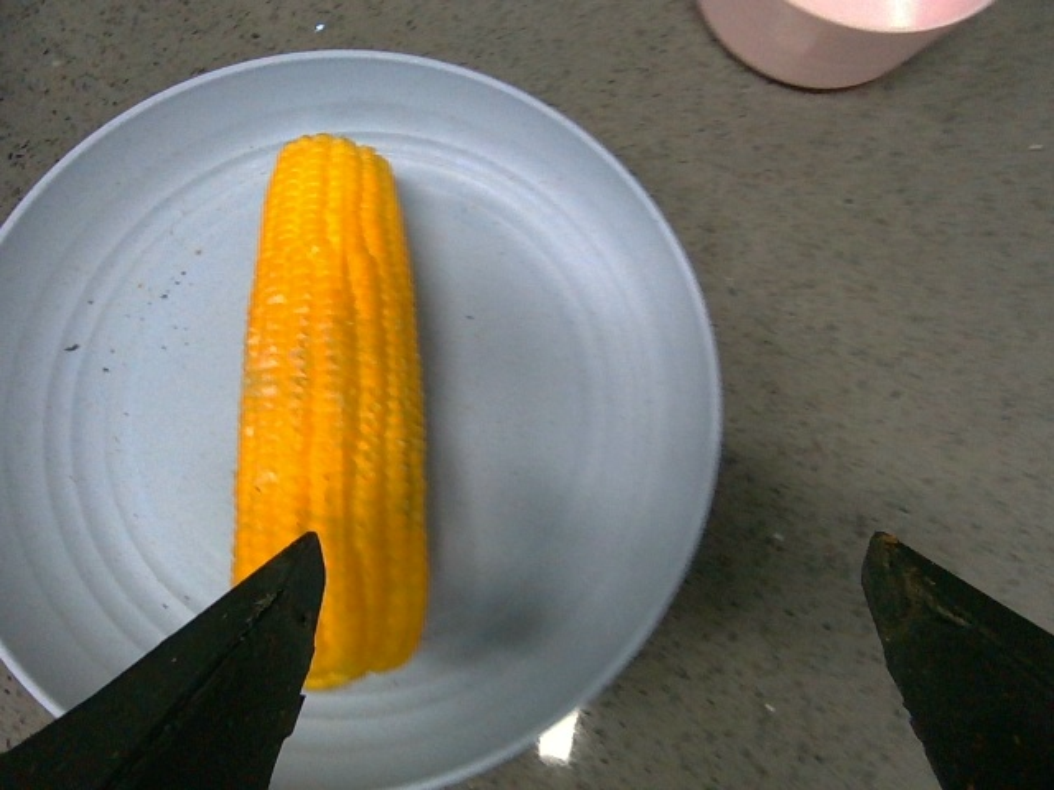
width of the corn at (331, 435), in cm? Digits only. 4.6
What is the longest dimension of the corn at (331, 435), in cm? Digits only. 14.9
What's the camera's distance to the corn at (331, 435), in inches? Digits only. 6.3
